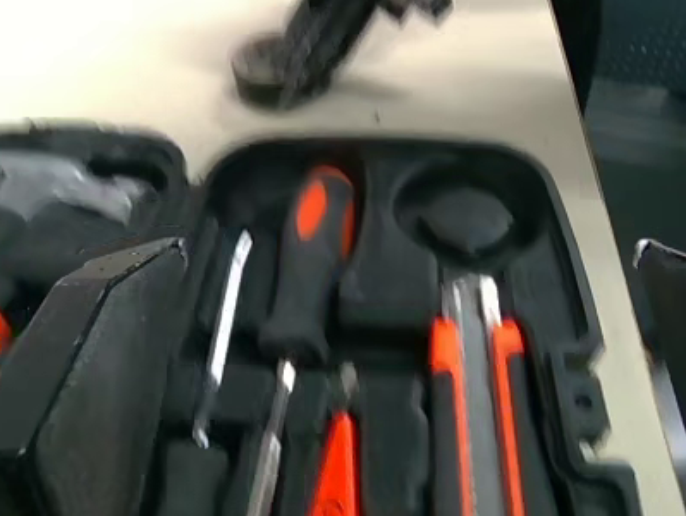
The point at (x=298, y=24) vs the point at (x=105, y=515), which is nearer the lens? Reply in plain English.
It looks like the point at (x=105, y=515) is nearer.
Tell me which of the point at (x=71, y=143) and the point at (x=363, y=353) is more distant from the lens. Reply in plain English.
The point at (x=71, y=143), by depth.
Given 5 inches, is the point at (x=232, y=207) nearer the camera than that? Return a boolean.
False
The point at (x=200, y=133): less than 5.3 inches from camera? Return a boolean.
False
